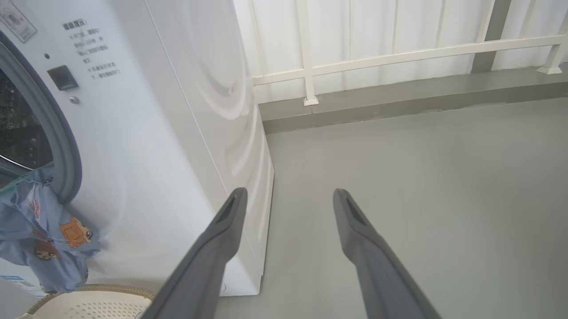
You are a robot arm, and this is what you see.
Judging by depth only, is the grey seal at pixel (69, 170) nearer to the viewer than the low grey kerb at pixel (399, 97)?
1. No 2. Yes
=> 2.
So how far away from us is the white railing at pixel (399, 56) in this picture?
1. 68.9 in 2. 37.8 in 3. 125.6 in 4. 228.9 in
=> 2.
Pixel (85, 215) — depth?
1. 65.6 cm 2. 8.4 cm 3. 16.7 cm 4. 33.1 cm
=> 4.
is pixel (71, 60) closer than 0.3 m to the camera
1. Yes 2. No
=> 1.
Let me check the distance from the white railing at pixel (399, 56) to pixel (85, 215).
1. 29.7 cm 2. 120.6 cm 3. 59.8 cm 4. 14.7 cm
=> 2.
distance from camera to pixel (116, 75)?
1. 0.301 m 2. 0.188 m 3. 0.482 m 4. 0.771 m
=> 2.
